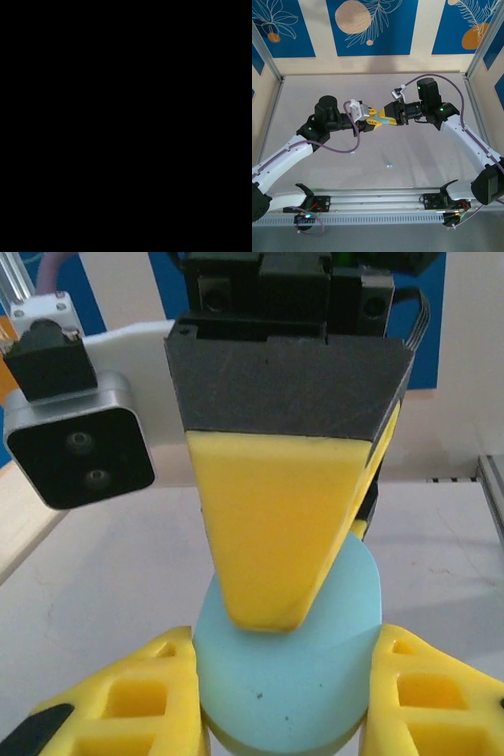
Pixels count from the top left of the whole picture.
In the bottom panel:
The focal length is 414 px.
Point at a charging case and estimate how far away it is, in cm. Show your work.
Pixel: (290, 687)
Edges: (196, 645), (374, 645)
Apparent size = 374 − 196 = 178 px
Physical size ≈ 3.6 cm
Distance from the camera = focal length × physical size / apparent size = 414 × 3.6 / 178 = 8.4 cm
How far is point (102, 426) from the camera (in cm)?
13.9
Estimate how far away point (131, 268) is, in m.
0.619
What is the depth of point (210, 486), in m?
0.074
